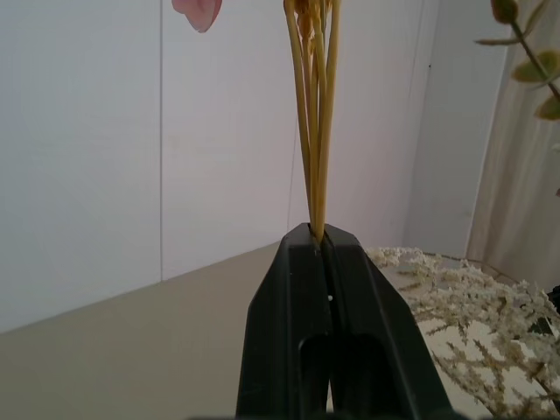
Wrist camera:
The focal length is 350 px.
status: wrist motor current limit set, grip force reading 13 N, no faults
Can you estimate how far the stalks seen at (314,115) is from the spot at pixel (107,57)? (in mm) Digits only.
547
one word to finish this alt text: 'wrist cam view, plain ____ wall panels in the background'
White
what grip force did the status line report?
It reported a grip force of 13 N.
Between the spot at pixel (46,291) and the spot at pixel (4,154), how far is it? (in mm) Digits only.
206
Out of the spot at pixel (60,294) and the spot at pixel (4,154), which one is the farther away?
spot at pixel (60,294)
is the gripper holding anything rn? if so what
Yes, it's pinching a bunch of thin yellow stalks between its fingertips.
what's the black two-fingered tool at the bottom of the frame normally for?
Gripping and picking up objects
The stalks seen at (314,115) are how far from the camera? (in mm) Digits only.
80
